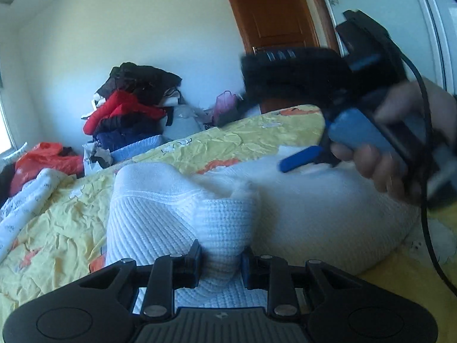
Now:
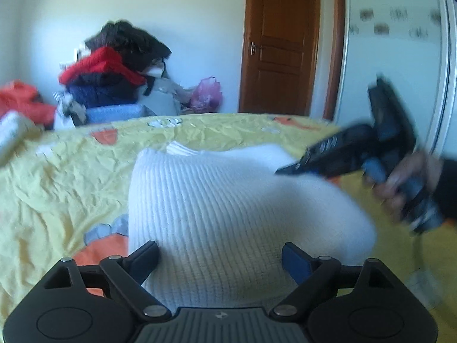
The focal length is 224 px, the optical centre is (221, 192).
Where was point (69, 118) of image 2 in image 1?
[96, 162]
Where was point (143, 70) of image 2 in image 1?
[159, 103]
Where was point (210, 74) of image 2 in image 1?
[224, 89]
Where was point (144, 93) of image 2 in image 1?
[166, 123]
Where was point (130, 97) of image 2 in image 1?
[155, 130]
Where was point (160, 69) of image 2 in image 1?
[176, 97]
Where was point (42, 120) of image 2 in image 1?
[73, 170]
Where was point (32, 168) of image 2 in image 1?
[65, 208]
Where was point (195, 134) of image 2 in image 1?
[199, 149]
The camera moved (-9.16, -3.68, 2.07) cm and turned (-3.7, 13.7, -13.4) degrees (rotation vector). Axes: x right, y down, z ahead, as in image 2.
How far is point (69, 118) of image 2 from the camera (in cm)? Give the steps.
Match in image 1: (96, 162)
Lens distortion: too large to triangulate
Estimated depth ≈ 61.6 cm
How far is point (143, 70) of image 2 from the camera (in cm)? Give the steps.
Match in image 1: (159, 103)
Lens distortion: too large to triangulate
Estimated depth ≈ 156.4 cm
